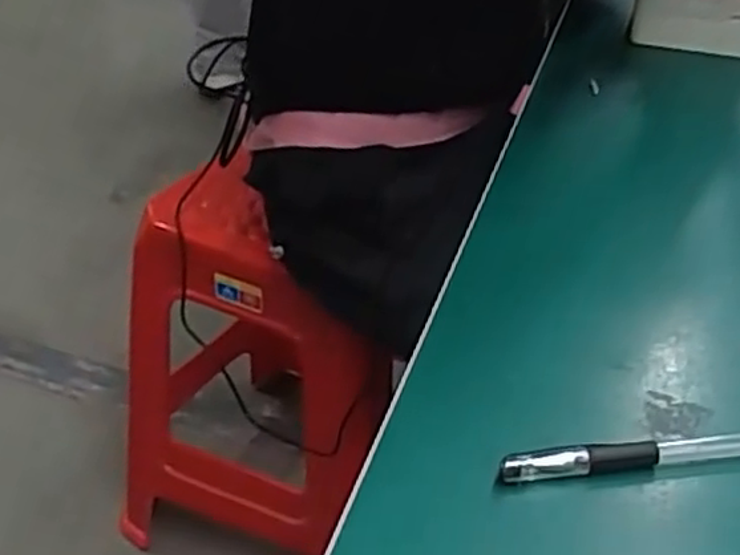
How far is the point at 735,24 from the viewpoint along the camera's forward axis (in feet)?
2.214

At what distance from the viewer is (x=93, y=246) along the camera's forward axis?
1.750 m

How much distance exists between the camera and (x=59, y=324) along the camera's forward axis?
1711 mm

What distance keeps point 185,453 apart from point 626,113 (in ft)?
2.206

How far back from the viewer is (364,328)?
0.796 m

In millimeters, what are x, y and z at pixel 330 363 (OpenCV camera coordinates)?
(-40, 85, 875)

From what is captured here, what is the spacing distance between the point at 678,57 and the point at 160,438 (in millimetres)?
719

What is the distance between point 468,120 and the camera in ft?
2.639

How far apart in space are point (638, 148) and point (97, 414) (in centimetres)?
103.4

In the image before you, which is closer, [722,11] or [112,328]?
[722,11]

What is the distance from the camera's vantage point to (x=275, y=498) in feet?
3.372

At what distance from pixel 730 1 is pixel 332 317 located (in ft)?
1.419

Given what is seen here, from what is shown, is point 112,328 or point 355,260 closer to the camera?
point 355,260

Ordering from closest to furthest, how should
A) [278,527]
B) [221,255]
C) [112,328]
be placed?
[221,255] → [278,527] → [112,328]

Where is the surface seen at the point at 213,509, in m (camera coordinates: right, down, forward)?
(-0.193, 0.286, 1.091)

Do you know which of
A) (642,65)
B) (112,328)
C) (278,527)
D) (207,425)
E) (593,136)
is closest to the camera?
(593,136)

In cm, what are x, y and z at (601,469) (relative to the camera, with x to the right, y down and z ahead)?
(9.0, 7.5, 33.8)

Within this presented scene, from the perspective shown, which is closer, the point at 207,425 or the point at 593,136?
the point at 593,136

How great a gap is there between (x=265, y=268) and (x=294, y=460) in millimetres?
500

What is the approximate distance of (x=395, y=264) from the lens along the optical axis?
69.5cm

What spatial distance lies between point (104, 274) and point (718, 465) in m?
1.520

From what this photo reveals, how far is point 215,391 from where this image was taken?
134.9 centimetres

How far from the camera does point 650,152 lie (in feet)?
2.052
